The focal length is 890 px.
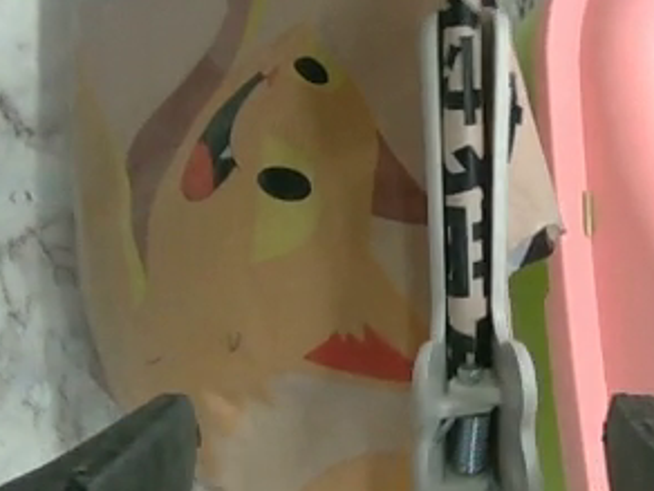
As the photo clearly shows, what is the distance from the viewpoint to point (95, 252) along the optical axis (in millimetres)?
247

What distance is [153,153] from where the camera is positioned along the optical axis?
224mm

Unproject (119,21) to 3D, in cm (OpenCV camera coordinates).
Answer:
(-5.2, -5.7, 23.9)

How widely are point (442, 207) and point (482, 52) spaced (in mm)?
26

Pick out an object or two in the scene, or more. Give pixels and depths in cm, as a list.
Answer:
- pink litter box (617, 209): 25.9 cm
- tan pouch (247, 209): 19.7 cm

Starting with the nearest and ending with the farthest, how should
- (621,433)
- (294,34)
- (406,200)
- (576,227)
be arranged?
(621,433)
(406,200)
(294,34)
(576,227)

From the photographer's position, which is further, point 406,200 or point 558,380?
point 558,380

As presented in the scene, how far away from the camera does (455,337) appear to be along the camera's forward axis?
0.148 meters

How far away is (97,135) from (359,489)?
12.0 centimetres

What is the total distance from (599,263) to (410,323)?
114 millimetres

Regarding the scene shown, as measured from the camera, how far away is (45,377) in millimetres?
281

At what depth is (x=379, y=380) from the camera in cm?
18.0

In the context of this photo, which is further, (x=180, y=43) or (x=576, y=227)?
(x=576, y=227)

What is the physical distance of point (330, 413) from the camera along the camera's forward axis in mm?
188

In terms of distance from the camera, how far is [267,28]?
0.649ft

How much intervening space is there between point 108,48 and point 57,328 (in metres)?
0.091

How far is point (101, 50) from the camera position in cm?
24.4

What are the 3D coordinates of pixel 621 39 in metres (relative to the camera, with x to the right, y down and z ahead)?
(0.090, -0.063, 0.263)
